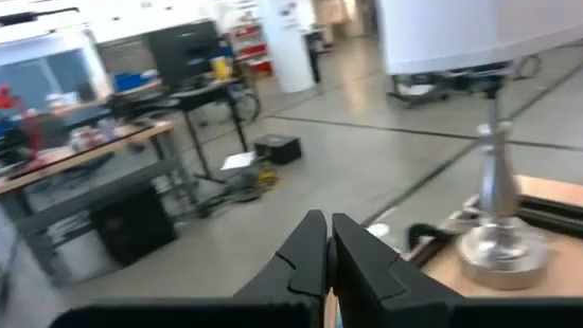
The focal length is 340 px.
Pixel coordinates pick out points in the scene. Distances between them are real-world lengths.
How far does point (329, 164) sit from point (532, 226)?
2.576m

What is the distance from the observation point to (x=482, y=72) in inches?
17.74

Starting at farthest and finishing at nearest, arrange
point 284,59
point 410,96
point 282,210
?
1. point 284,59
2. point 410,96
3. point 282,210

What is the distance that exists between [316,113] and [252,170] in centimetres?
179.7

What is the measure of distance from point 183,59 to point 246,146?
1105 mm

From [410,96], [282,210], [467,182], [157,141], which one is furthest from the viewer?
[410,96]

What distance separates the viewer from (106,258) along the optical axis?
8.627 ft

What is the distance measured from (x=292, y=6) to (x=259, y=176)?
3.539 m

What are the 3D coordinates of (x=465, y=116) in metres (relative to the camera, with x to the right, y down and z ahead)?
(1.746, -0.472, 3.408)

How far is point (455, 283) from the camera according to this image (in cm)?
55.8

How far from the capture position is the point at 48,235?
2433mm

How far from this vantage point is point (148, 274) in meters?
2.302

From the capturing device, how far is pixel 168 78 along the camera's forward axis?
2787 millimetres

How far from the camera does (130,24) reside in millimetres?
4651

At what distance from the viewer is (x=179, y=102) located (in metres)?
2.959

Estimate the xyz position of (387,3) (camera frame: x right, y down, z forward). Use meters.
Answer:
(0.120, -0.201, 0.428)

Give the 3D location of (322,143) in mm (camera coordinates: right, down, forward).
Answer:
(339, -223, 3734)

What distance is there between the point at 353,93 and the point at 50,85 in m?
4.068

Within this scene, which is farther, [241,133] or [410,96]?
[410,96]

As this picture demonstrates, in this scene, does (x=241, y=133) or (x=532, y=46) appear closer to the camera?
(x=532, y=46)

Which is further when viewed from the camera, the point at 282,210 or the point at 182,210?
the point at 182,210

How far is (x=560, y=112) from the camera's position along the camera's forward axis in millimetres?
2930

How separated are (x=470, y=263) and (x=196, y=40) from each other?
9.190 feet
